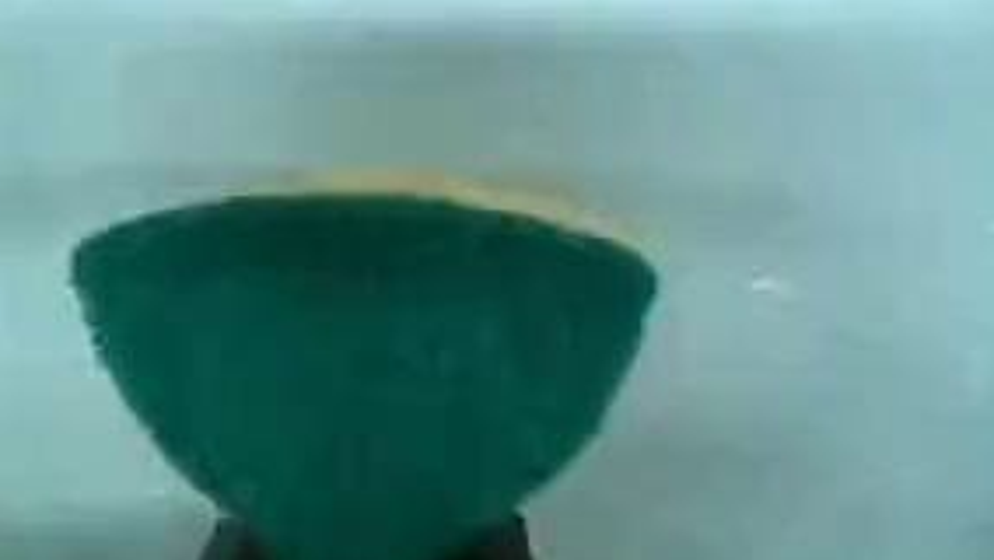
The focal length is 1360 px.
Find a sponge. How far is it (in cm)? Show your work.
Position in the image: (369, 362)
Opposite edges: (270, 192), (523, 501)
Apparent size = √((523 − 270)² + (501 − 192)²) = 399 px
Real size ≈ 3.8 cm
Distance = focal length × real size / apparent size = 1360 × 3.8 / 399 = 13.0 cm
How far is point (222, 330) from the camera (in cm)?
12.7
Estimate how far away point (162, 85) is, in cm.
18.1
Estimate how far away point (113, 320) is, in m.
0.13
